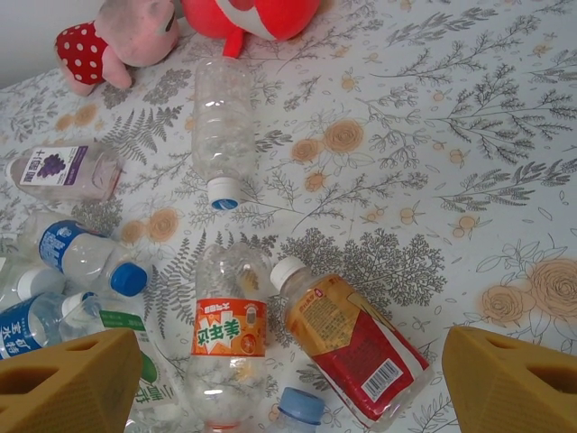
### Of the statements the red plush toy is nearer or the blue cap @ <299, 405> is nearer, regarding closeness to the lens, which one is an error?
the red plush toy is nearer

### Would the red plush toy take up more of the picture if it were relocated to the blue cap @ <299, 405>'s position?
yes

